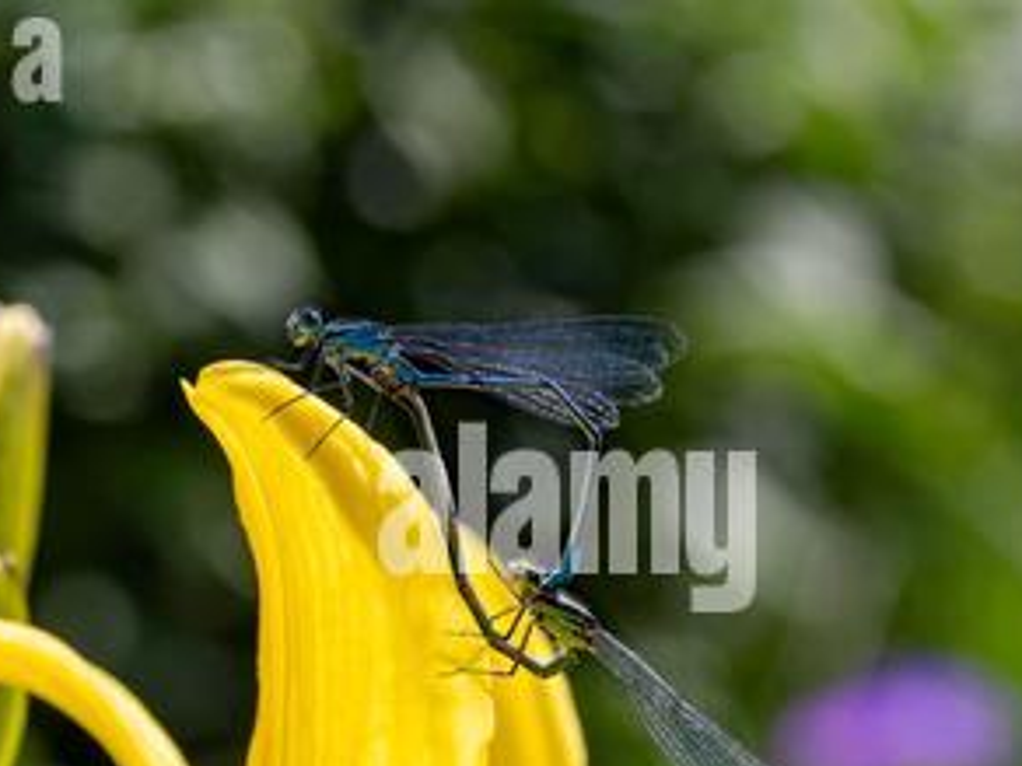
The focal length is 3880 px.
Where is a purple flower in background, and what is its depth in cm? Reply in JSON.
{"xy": [904, 732], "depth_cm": 60.1}
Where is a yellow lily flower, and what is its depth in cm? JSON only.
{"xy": [309, 750], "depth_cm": 22.9}
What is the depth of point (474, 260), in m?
0.538
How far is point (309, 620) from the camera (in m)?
0.227
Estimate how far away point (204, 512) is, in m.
0.523
